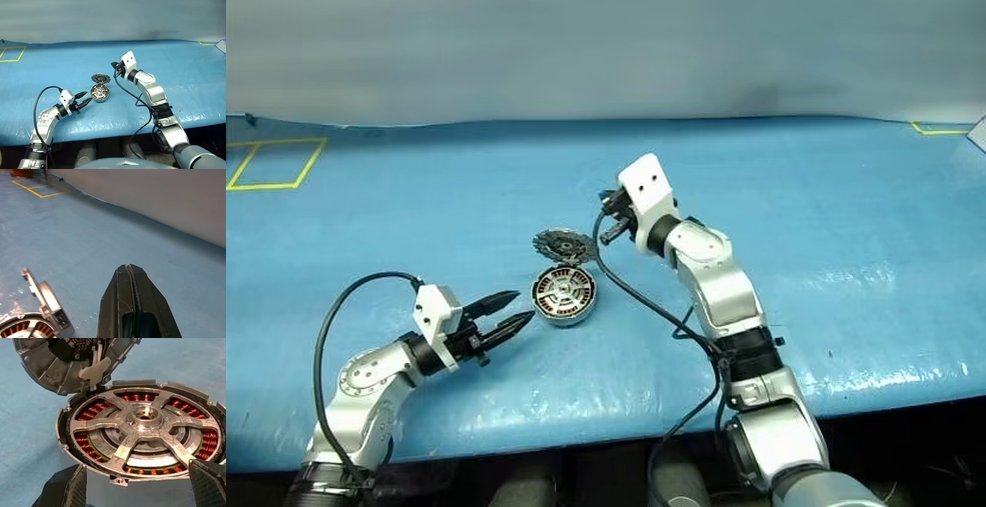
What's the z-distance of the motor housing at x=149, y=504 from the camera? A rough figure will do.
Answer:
Around 13 cm.
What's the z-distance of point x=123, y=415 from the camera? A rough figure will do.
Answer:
16 cm.
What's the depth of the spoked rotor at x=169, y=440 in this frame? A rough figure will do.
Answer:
I'd say 15 cm.
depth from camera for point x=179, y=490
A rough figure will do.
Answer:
I'd estimate 12 cm.
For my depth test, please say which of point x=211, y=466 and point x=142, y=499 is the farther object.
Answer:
point x=142, y=499
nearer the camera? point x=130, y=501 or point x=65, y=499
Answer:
That would be point x=65, y=499.
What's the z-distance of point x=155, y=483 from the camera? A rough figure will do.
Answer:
I'd say 12 cm.
